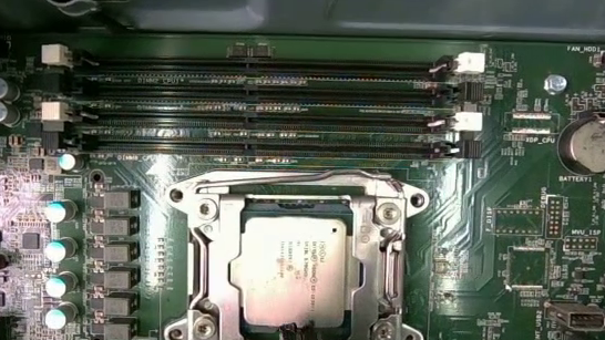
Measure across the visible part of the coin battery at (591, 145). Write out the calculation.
True span: about 2.4 cm
Opposite edges: (591, 110), (591, 174)
Span in pixels = 174 - 110 = 64 px
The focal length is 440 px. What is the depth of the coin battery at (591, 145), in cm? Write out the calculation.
Depth = focal length * true span / span in pixels = 440 * 2.4 / 64 = 16.5 cm
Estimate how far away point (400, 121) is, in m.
0.167
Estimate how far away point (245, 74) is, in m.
0.169
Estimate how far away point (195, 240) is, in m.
0.169
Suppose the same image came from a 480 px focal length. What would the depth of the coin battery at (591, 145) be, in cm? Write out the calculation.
Depth = focal length * true span / span in pixels = 480 * 2.4 / 64 = 18.0 cm
